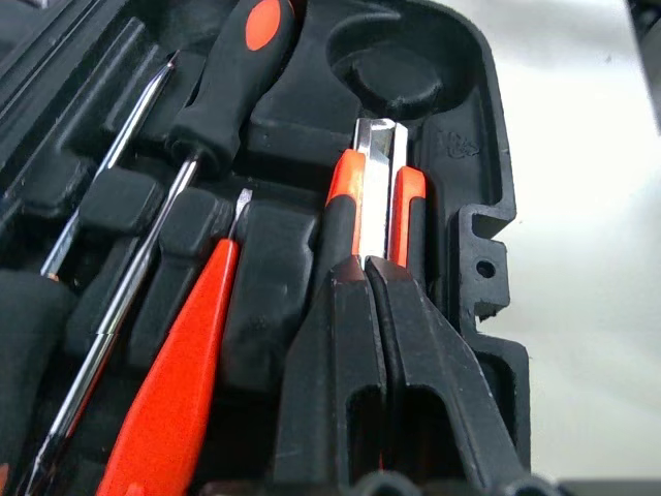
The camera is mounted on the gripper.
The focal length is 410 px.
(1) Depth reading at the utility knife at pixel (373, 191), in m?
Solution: 0.121 meters
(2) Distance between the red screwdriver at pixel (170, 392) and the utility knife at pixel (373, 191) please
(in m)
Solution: 0.075 meters
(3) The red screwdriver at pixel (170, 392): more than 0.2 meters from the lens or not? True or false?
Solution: false
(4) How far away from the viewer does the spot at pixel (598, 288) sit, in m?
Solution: 0.132 meters
